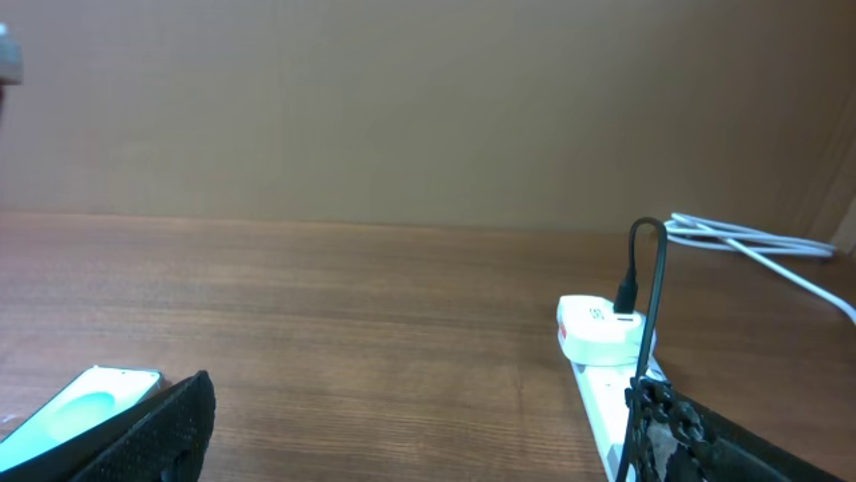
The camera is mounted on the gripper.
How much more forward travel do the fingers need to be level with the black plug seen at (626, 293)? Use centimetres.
22.6 centimetres
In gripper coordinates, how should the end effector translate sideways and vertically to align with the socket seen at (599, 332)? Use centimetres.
right: 13.6 centimetres, down: 13.5 centimetres
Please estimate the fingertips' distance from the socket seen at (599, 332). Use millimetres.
281 millimetres
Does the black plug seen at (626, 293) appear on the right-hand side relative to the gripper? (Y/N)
Y
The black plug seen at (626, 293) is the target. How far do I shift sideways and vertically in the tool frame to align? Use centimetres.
right: 16.1 centimetres, down: 11.2 centimetres
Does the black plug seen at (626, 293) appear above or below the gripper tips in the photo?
above
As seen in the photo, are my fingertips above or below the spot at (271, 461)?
above
